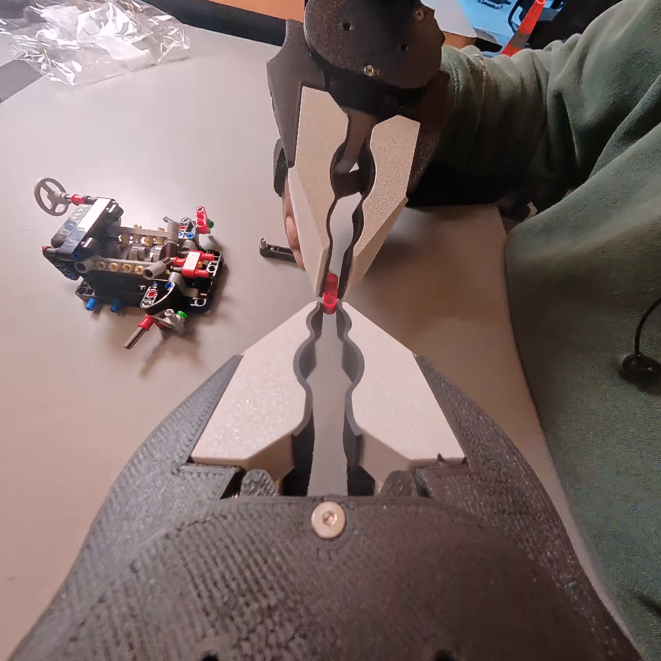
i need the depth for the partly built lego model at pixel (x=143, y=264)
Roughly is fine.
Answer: about 18 cm
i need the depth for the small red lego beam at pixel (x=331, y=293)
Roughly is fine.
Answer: about 15 cm
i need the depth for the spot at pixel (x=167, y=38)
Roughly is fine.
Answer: about 40 cm
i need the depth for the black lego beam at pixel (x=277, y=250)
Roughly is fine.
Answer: about 24 cm
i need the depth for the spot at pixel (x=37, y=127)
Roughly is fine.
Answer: about 29 cm
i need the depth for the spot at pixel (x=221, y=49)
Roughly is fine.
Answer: about 45 cm
